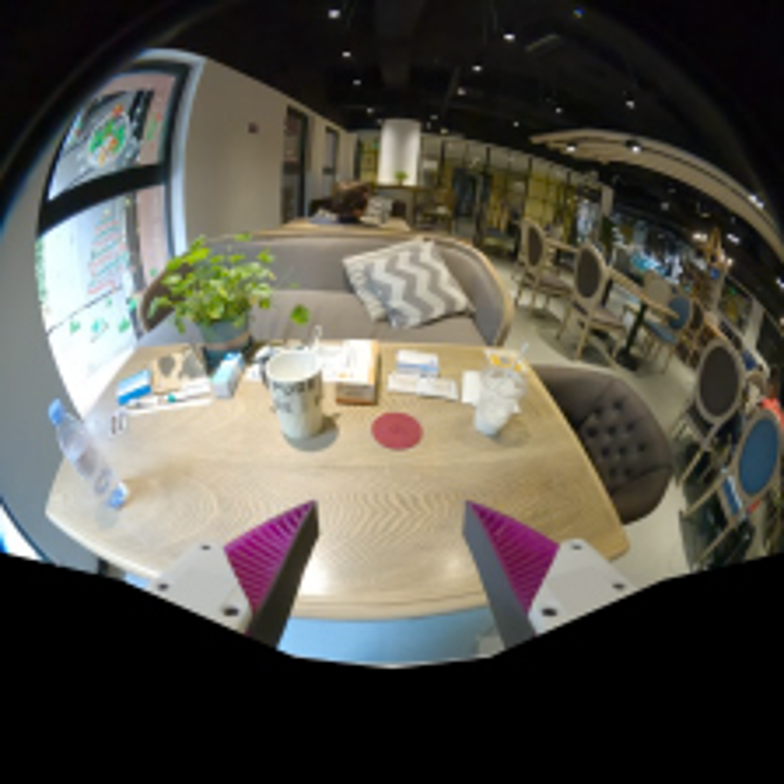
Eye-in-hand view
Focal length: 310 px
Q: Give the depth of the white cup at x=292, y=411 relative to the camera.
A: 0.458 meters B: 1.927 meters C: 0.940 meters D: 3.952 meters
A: A
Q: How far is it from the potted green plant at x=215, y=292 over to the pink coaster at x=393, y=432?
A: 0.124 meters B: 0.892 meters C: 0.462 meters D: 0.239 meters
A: C
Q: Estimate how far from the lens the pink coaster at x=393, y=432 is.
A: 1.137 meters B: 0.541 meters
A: B
